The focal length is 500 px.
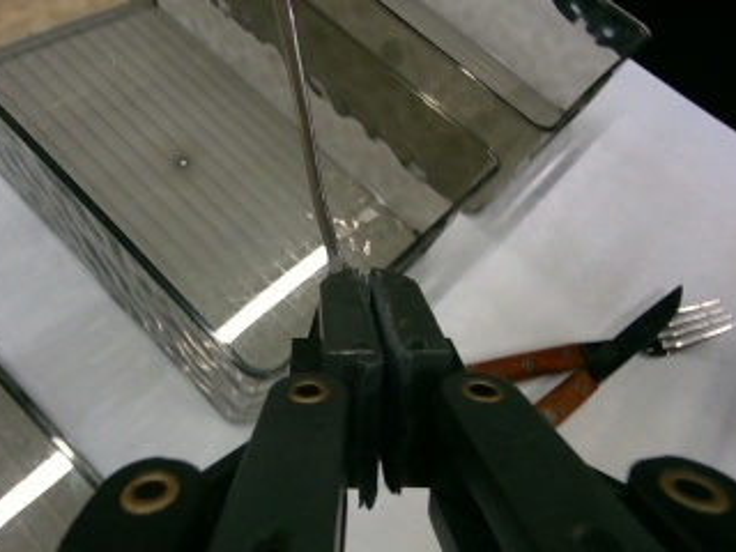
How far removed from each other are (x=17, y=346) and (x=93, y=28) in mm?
208

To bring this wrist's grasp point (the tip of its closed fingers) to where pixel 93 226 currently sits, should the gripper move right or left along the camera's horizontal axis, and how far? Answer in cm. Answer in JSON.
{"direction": "left", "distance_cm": 9.9}

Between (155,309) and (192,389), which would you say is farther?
(192,389)

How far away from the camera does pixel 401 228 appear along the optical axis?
0.290 metres

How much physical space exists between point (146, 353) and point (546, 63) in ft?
1.115

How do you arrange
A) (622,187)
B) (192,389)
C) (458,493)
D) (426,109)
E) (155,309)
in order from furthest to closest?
1. (622,187)
2. (426,109)
3. (192,389)
4. (155,309)
5. (458,493)

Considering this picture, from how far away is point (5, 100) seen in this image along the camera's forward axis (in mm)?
250

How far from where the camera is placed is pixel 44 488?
0.582 ft

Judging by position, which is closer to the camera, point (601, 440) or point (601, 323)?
point (601, 440)

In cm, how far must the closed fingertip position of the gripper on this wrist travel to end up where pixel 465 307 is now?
17.6

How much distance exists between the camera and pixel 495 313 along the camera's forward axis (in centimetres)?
28.5

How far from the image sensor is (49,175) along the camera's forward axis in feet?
0.549

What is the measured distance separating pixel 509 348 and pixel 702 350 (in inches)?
5.24

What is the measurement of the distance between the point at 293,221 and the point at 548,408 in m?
0.161

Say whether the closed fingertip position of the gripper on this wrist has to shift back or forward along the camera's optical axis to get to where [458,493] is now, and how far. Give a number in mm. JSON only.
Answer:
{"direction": "back", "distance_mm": 44}

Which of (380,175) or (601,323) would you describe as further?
(601,323)

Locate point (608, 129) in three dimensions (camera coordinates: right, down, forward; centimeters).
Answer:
(18.5, -11.3, 40.2)

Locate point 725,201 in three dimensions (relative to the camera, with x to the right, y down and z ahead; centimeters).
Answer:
(26.8, -5.6, 39.9)

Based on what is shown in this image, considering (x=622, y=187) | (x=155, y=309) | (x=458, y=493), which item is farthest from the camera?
(x=622, y=187)

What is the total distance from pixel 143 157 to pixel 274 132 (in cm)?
7.8

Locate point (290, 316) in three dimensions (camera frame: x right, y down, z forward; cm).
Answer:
(-3.8, 2.0, 24.3)

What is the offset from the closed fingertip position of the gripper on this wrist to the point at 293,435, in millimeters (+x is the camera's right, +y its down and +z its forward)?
(-9, 13, -53)

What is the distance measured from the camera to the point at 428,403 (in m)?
0.077

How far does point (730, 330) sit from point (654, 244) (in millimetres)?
68

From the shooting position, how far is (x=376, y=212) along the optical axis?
29.0cm

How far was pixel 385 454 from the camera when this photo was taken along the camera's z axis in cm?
8.1

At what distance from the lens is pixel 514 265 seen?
30.6 centimetres
